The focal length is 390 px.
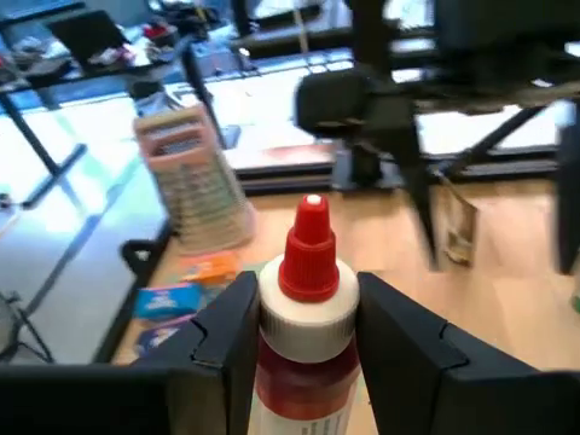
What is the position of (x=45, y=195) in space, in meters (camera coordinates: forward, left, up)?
(2.619, 1.706, 0.156)

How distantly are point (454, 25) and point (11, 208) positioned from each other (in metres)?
3.091

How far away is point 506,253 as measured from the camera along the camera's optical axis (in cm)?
56.9

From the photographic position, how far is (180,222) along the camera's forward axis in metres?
0.654

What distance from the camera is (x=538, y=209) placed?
2.030 ft

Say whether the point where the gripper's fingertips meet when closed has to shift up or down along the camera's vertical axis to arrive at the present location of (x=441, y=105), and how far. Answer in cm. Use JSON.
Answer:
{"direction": "up", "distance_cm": 7.5}

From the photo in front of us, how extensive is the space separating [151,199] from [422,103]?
2333mm

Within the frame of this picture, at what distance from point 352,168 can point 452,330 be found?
2.194ft

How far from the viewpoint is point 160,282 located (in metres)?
0.646

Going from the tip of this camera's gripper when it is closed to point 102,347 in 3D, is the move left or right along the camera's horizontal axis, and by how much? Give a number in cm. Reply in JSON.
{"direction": "left", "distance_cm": 27.5}

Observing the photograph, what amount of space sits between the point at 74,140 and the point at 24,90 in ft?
4.142

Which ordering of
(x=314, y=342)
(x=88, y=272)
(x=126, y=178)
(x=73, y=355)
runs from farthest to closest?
(x=126, y=178), (x=88, y=272), (x=73, y=355), (x=314, y=342)

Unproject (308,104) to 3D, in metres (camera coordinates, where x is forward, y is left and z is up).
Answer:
(0.188, -0.009, 0.054)

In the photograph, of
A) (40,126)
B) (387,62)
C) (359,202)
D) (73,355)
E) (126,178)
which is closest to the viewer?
(387,62)

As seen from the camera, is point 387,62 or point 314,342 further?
point 387,62

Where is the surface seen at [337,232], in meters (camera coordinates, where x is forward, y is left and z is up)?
(0.661, -0.079, -0.026)

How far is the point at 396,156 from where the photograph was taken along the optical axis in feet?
0.619

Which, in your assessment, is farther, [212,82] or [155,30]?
[212,82]

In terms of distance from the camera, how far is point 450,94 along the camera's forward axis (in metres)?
0.191

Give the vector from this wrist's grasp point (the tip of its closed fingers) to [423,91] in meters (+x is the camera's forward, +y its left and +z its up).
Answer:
(0.081, -0.060, 0.081)

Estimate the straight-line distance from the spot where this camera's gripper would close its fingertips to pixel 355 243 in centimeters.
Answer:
53.5

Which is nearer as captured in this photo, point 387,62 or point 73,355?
point 387,62

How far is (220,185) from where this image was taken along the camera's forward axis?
2.054 feet

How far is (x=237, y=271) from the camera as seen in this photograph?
48.2cm

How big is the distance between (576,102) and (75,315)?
6.502 ft

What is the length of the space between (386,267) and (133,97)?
3397 millimetres

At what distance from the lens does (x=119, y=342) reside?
563 mm
